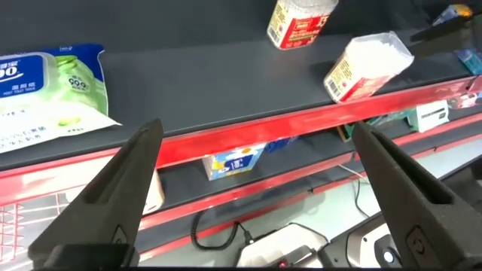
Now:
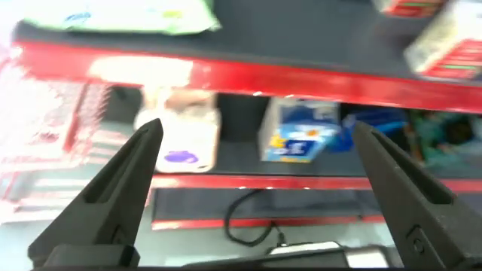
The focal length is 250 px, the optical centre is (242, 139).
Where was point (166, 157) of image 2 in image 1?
hidden
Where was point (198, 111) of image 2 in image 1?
hidden
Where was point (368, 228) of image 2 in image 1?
[320, 196]
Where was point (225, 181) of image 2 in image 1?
[180, 211]
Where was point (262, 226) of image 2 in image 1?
[228, 228]
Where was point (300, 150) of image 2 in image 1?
[240, 164]
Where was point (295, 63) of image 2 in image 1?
[207, 127]
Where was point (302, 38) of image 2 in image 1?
[208, 97]
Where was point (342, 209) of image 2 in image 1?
[294, 189]
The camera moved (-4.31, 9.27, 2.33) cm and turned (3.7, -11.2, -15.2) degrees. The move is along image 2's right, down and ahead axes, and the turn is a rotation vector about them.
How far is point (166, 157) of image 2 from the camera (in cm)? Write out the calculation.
In image 1: hidden, so can't triangulate
Depth by eye: about 57.6 cm
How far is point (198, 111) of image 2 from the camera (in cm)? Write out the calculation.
In image 1: hidden, so can't triangulate
Depth by eye: about 51.2 cm
